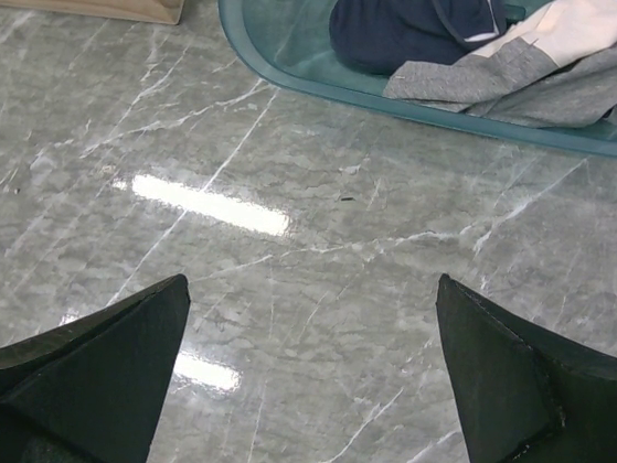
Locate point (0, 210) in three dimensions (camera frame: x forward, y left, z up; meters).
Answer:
(0.405, 0.282, 0.020)

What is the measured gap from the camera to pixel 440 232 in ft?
1.160

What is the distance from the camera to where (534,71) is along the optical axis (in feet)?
0.969

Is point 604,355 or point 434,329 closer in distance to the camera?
point 604,355

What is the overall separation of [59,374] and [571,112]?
0.355m

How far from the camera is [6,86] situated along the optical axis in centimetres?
42.3

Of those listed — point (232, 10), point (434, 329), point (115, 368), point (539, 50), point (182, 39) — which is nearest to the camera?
point (115, 368)

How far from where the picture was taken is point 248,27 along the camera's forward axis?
1.052ft

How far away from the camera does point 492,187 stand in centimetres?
35.3

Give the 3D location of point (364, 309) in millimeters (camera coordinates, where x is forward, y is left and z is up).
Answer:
(352, -46, -63)

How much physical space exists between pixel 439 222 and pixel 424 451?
0.181 m

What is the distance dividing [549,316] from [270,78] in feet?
0.921

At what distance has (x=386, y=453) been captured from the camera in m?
0.334

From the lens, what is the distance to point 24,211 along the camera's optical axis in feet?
1.318

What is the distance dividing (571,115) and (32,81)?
474 mm

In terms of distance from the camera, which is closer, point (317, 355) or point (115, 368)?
point (115, 368)

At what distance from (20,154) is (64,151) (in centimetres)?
4.4

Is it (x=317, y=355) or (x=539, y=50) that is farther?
(x=317, y=355)

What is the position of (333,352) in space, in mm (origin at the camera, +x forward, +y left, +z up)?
(350, -21, -98)

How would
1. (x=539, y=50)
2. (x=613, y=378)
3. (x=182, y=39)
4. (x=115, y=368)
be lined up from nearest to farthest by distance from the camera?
(x=613, y=378), (x=115, y=368), (x=539, y=50), (x=182, y=39)

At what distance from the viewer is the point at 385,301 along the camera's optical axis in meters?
0.351

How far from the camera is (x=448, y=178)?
359 millimetres

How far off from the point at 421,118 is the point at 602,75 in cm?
13.7
